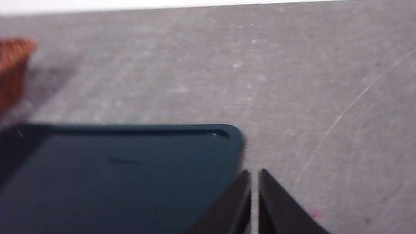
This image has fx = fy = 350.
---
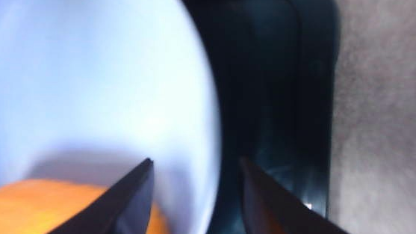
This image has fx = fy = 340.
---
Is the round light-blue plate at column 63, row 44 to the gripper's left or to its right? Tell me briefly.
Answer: Left, I think.
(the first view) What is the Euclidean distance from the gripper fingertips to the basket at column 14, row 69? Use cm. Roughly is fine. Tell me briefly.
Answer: Around 40 cm, I'd say.
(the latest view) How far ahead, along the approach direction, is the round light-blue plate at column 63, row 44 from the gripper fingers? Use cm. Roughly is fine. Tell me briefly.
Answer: That'd be 10 cm.
